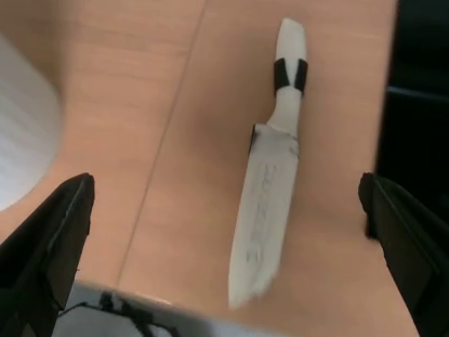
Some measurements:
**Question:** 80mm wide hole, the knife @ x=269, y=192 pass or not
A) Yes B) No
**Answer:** A

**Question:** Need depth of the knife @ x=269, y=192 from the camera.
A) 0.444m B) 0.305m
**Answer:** B

